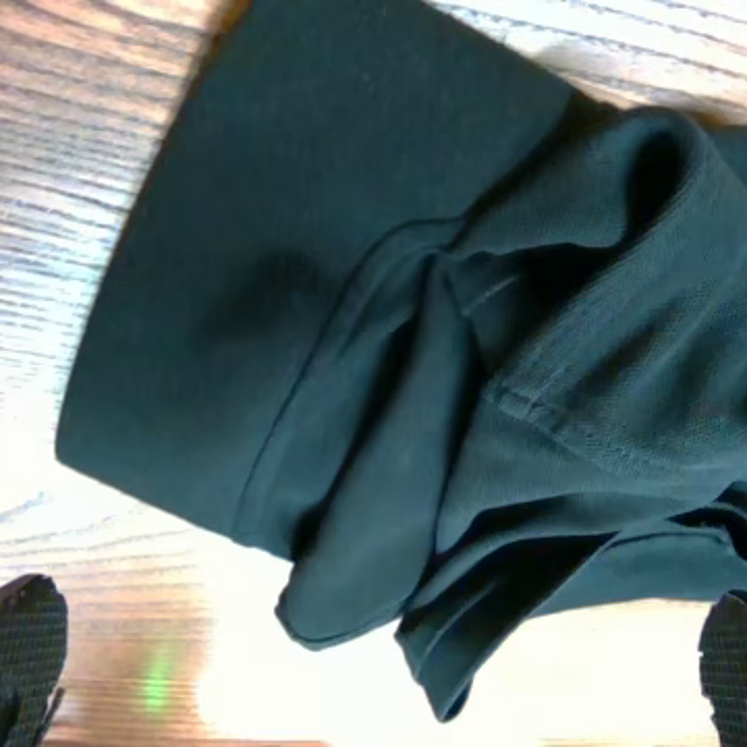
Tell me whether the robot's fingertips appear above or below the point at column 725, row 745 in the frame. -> Above.
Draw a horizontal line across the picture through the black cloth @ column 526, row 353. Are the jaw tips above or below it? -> Below.
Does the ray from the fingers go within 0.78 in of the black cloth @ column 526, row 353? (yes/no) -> No.
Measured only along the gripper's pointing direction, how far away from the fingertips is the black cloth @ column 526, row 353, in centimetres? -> ~8.5 cm.
